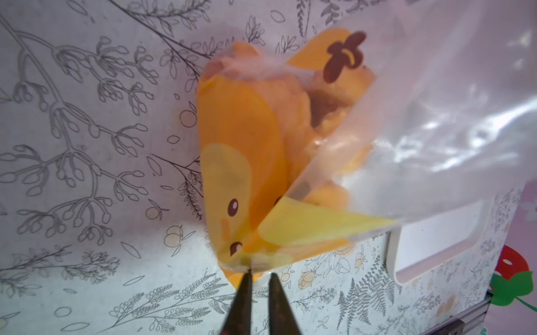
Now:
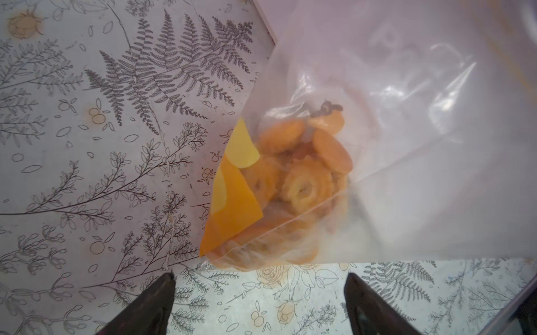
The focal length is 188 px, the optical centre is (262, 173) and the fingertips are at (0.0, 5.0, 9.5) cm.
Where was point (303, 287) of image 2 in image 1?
[327, 266]
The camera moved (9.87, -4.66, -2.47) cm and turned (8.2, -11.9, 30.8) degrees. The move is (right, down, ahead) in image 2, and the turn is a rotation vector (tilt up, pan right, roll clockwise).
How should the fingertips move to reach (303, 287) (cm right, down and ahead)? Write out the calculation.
Same point in image 1: (327, 266)
Lens distortion: small
Without the rotation = (327, 266) rotated by (-8.2, 11.9, -30.8) degrees = (438, 246)
Parallax in x = 438 − 303 = 135 px
Pixels from centre = 438 − 262 = 176 px
Depth = (focal length × move right − pixels from centre × move ahead) ÷ parallax = (188 × 9.87 − 176 × (-2.47)) ÷ 135 = (1855.56 − (-434.72)) ÷ 135 = 2290.28 ÷ 135 = 17.0 cm
Right of the camera ≈ 3.8 cm
Down from the camera ≈ 9.6 cm
From the fingertips = (right, down, depth) − fingertips = (3.8, 9.6, 17.0) − (0.0, 5.0, 9.5) = (3.8, 4.6, 7.5) cm
Between the fingers? no
